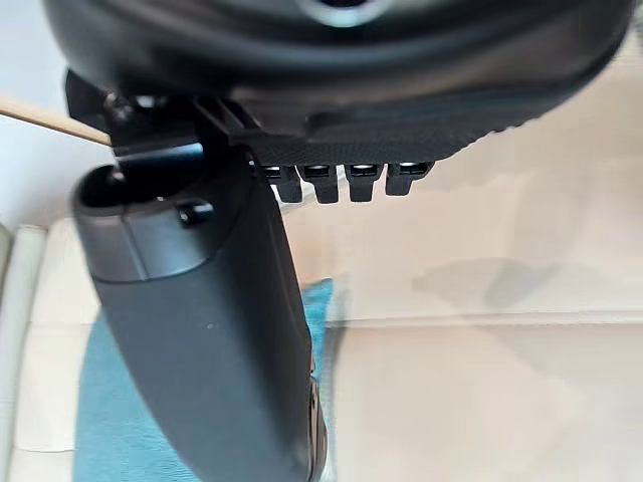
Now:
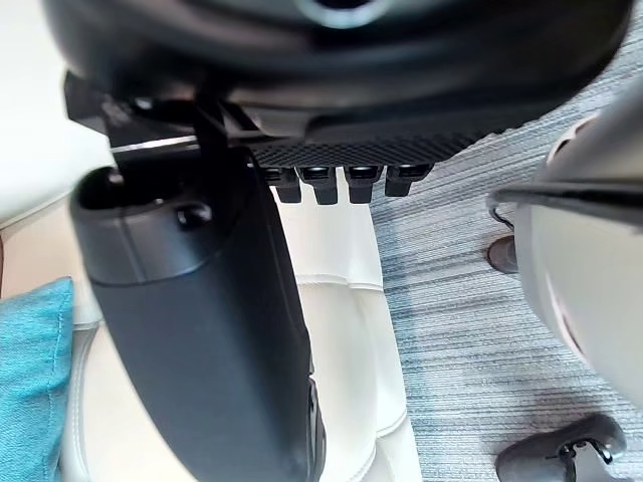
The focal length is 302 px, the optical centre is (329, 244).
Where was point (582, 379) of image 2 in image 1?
out of view
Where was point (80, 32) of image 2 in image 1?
on the gripper
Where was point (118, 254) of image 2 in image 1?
on the gripper
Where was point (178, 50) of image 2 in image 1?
on the gripper
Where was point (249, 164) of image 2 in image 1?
on the gripper
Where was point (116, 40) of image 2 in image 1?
on the gripper
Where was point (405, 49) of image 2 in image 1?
on the gripper
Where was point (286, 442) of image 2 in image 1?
on the gripper
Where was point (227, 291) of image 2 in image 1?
on the gripper
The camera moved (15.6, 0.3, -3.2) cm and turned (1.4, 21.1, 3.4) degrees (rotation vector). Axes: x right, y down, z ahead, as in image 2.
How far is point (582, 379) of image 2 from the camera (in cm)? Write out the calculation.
Match in image 1: out of view, so can't triangulate
Estimated depth ≈ 47.4 cm
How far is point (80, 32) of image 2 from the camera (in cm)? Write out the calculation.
Match in image 1: it moves with the camera, so can't triangulate
Estimated depth ≈ 4.2 cm
